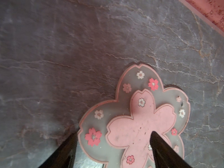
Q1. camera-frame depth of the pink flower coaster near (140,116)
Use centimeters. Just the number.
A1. 11.8

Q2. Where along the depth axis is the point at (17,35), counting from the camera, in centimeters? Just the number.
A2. 8.4

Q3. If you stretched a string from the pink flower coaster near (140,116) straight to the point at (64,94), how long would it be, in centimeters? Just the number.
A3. 9.1

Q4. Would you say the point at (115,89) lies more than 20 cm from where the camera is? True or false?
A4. false

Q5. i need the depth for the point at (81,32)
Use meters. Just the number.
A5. 0.098

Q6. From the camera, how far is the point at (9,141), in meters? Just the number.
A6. 0.085

